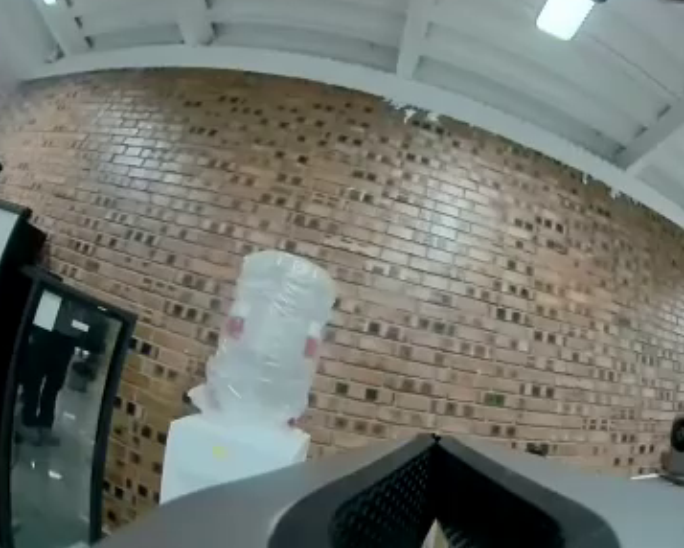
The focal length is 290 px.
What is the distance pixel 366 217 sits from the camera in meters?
1.187

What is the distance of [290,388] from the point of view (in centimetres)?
69.4

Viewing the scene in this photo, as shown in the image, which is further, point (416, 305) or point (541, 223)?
point (541, 223)

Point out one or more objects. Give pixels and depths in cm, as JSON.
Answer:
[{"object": "dispenser", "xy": [227, 441], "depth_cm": 56.8}]

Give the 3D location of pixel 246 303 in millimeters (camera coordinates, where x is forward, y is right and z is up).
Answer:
(718, -233, -69)

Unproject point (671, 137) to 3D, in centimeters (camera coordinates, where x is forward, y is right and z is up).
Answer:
(94.4, 187.7, 93.9)

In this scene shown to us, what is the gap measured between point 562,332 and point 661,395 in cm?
78.6

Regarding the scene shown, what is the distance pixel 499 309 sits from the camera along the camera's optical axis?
40.54 inches

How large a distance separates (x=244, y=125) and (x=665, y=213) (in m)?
2.677

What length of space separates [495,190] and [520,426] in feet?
3.513

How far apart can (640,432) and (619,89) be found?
6.509 feet

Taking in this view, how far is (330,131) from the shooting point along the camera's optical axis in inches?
53.33

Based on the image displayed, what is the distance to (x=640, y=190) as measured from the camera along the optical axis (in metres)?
1.247

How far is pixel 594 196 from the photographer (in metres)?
1.218

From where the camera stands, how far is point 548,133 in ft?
4.516

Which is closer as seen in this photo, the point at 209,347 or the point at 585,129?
the point at 209,347

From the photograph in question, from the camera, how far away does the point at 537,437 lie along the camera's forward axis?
0.840 meters
